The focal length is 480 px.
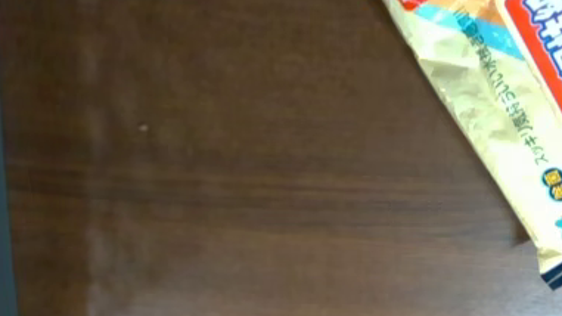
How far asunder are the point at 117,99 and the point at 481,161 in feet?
0.690

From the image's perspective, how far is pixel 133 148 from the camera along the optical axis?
0.288 m

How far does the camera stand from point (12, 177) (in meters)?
0.298

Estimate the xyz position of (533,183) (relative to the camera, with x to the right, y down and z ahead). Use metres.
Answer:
(0.137, 0.014, 0.243)

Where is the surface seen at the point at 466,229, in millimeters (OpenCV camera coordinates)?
(113, 43, 277)

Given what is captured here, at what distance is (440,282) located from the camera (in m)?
0.285

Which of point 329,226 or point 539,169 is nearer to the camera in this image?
point 539,169

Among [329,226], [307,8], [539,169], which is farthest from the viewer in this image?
[329,226]

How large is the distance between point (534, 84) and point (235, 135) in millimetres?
165

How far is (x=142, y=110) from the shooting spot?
0.931 feet

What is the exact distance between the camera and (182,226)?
0.965 ft

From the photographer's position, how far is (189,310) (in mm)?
304

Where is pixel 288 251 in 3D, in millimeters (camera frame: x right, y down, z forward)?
(5, 57, 291)

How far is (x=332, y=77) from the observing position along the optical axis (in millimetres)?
270

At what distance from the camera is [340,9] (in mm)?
263

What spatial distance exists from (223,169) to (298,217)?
5.2 centimetres

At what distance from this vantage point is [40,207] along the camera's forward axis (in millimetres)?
300

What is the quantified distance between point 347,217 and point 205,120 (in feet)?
0.324

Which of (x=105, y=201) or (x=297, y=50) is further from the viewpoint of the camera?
(x=105, y=201)

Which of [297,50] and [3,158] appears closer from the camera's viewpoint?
[297,50]

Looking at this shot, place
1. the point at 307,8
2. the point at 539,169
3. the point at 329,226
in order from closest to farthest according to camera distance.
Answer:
the point at 539,169 → the point at 307,8 → the point at 329,226

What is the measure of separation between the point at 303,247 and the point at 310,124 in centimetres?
7.4
